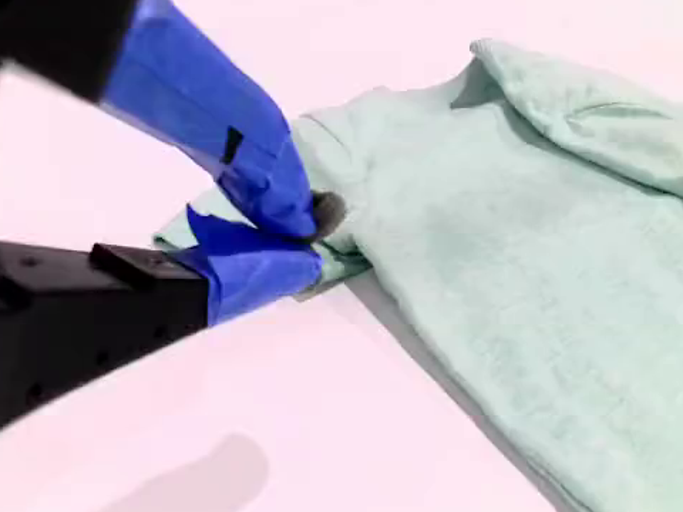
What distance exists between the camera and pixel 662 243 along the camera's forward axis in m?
0.188

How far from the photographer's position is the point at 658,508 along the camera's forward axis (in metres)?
0.116

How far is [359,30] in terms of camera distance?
0.408 metres

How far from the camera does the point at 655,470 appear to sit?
4.84 inches

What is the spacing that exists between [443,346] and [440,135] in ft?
0.448

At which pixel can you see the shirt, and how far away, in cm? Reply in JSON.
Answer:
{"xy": [572, 265], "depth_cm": 18.1}

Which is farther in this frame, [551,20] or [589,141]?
[551,20]

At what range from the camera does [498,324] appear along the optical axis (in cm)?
16.1

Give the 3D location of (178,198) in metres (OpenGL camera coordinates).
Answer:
(-0.060, 0.024, -0.233)

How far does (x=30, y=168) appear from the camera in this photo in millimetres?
258

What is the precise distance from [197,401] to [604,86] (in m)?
0.228

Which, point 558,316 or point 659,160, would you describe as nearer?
point 558,316

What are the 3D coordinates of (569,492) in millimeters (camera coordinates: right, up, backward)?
(46, -52, -120)

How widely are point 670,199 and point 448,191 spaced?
0.248ft

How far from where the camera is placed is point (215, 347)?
0.538 ft

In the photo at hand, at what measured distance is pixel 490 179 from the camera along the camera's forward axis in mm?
228

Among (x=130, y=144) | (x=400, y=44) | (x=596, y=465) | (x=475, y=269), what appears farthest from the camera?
(x=400, y=44)

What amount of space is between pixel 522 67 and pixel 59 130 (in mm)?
214
